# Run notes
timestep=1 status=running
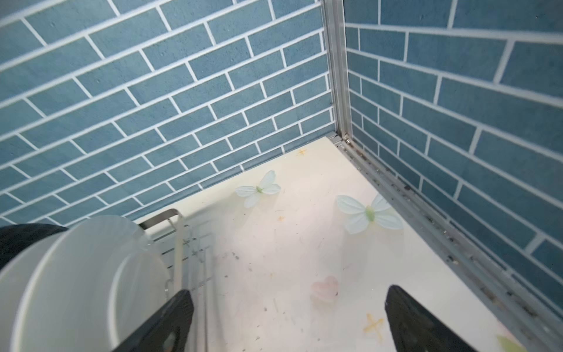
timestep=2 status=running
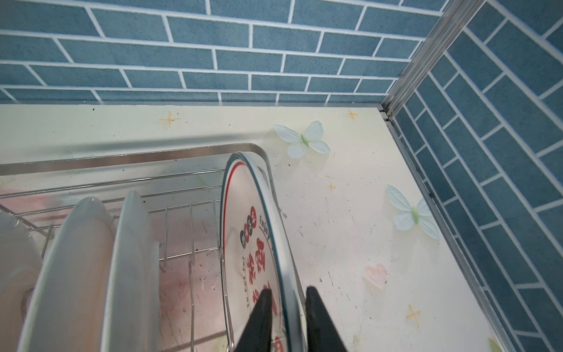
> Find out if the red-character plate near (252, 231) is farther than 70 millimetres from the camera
Yes.
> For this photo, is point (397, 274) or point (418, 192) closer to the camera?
Point (397, 274), it seems.
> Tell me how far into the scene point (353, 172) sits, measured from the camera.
It's roughly 382 millimetres from the lens.
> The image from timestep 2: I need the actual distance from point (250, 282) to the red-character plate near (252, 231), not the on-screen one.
Straight line: 45 millimetres.
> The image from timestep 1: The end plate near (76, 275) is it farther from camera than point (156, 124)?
No.
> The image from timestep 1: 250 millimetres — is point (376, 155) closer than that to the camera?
No.
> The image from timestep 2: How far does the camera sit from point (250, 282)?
Around 167 millimetres.
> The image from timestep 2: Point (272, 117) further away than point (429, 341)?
Yes.
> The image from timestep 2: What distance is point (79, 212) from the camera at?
Estimated at 123 millimetres.
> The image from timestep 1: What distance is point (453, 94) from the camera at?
Point (453, 94) sits about 243 millimetres away.
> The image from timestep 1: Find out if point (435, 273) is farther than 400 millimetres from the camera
No.
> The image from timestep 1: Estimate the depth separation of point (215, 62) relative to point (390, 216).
Looks like 78 millimetres.
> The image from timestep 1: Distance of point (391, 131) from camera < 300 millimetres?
No.
